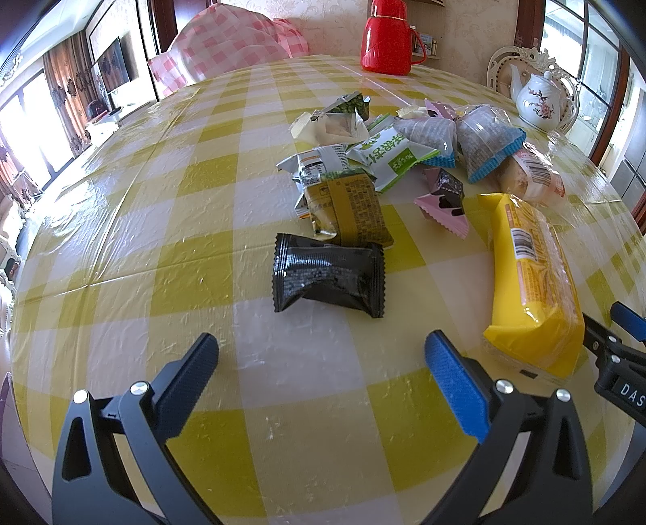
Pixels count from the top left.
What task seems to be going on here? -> A gripper seems to be picking up or sorting small wrapped snacks on a table.
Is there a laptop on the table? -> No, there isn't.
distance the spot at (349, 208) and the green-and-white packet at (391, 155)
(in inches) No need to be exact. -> 3
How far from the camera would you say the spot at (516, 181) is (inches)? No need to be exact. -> 6
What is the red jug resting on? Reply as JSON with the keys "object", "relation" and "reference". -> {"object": "red jug", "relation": "on", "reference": "table with checked tablecloth"}
